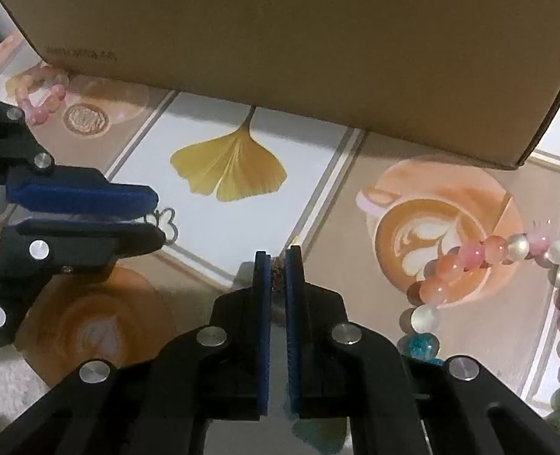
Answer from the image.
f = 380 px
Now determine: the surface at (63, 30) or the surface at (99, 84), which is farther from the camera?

It's the surface at (99, 84).

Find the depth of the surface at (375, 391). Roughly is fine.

Roughly 0.07 meters from the viewpoint.

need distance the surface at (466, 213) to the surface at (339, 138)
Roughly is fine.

Approximately 0.06 meters.

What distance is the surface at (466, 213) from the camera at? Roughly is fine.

The surface at (466, 213) sits about 0.13 meters away.

